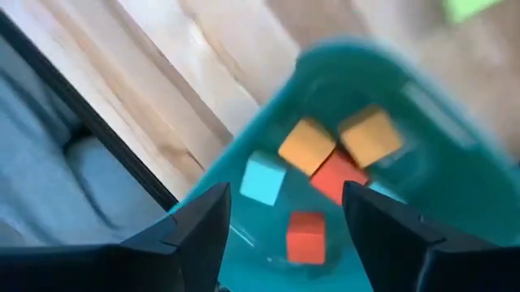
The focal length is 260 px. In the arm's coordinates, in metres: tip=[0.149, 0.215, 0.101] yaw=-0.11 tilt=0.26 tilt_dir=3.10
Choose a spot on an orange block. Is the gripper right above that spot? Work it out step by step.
Orange block: at (305, 232)
Spot straight below the gripper: (309, 137)
Offset right in the image ≈ 0.001 m
Offset up in the image ≈ -0.080 m
Image right, in the arm's axes = (cos(yaw), sin(yaw)) = (cos(-0.11), sin(-0.11)) = (0.994, -0.110)
Image up, in the arm's axes = (-sin(yaw), cos(yaw)) = (0.110, 0.994)
Move = offset right × image right + offset up × image up = 0.001 × (0.994, -0.110) + (-0.080) × (0.110, 0.994) = (-0.008, -0.080) m
Goal = tip + move = (0.149, 0.215) + (-0.008, -0.080) = (0.141, 0.135) m
Length of the move = √((-0.008)² + (-0.080)²) = 0.080 m
Lined up (within 0.02 m)? 0.080 ≥ 0.02, so no
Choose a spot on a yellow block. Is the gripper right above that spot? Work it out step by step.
Yellow block: at (307, 146)
Spot straight below the gripper: (309, 137)
Offset right in the image ≈ -0.001 m
Offset up in the image ≈ -0.006 m
Image right, in the arm's axes = (cos(yaw), sin(yaw)) = (cos(-0.11), sin(-0.11)) = (0.994, -0.110)
Image up, in the arm's axes = (-sin(yaw), cos(yaw)) = (0.110, 0.994)
Move = offset right × image right + offset up × image up = -0.001 × (0.994, -0.110) + (-0.006) × (0.110, 0.994) = (-0.002, -0.006) m
Goal = tip + move = (0.149, 0.215) + (-0.002, -0.006) = (0.147, 0.209) m
Length of the move = √((-0.002)² + (-0.006)²) = 0.006 m
Lined up (within 0.02 m)? 0.006 < 0.02, so yes
